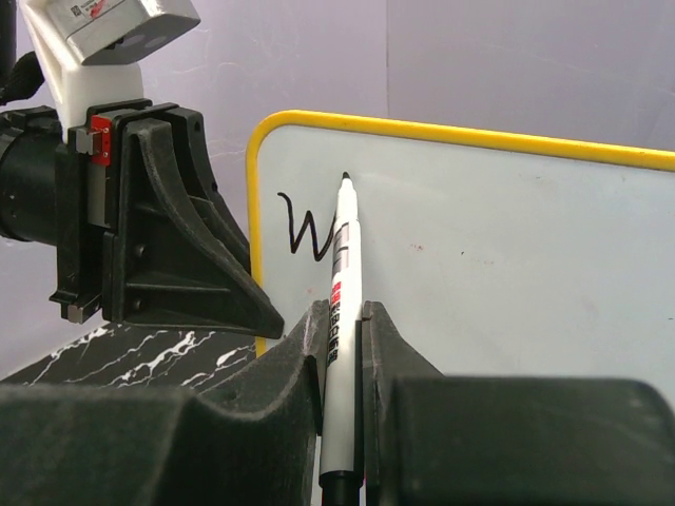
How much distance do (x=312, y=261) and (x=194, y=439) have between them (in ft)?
0.63

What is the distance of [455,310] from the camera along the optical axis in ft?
0.67

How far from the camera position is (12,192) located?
211 millimetres

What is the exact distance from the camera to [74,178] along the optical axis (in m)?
0.20

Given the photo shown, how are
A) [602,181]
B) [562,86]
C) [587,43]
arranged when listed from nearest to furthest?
[602,181], [587,43], [562,86]

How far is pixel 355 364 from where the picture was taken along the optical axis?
91 mm

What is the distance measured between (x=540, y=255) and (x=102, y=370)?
51.3 cm

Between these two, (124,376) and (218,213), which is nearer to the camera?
(218,213)

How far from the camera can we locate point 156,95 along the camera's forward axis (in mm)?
539

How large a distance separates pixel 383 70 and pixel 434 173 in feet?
2.00

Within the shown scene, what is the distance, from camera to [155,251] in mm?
223

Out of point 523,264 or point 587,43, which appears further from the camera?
point 587,43

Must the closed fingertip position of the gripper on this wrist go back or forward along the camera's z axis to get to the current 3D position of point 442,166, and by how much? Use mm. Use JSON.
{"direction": "forward", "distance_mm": 32}

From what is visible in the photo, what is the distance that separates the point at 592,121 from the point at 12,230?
553 mm

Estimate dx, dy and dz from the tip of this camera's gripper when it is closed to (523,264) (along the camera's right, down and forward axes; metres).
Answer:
(0.074, -0.015, 0.034)

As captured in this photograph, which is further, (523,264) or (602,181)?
(523,264)

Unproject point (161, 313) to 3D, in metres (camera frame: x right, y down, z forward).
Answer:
(-0.087, 0.030, 0.234)

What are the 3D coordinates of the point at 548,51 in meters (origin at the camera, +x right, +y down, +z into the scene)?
(0.248, -0.237, 0.518)

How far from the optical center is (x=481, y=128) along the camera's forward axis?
643 millimetres

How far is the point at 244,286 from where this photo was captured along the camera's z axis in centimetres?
23.0

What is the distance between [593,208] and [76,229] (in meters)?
0.21

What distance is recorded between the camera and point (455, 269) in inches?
7.74

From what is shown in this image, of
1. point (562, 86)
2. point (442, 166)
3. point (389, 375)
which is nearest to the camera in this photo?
point (389, 375)

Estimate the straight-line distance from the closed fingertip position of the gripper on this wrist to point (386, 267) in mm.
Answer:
64

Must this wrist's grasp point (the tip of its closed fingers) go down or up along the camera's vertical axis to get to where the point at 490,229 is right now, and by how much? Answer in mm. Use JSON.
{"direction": "up", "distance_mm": 29}

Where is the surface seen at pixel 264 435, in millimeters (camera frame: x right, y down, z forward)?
(-8, 19, 48)

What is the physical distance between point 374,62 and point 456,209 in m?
0.60
